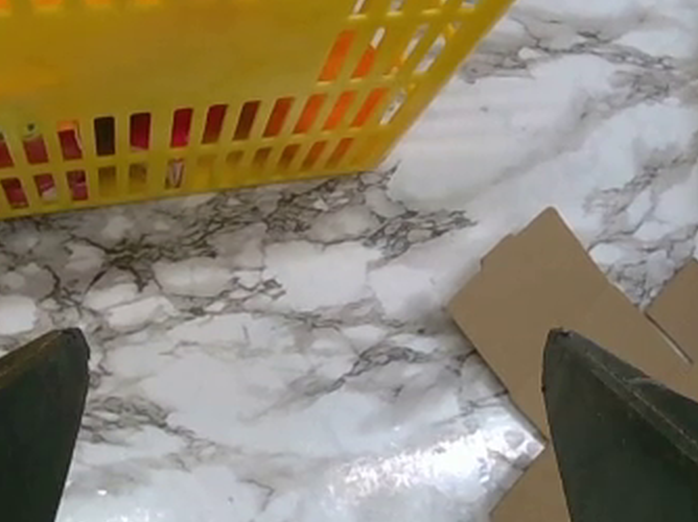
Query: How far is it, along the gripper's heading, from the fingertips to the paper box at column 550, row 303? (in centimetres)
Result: 18.7 cm.
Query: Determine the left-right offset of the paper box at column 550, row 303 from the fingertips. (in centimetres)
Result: 12.0 cm to the right.
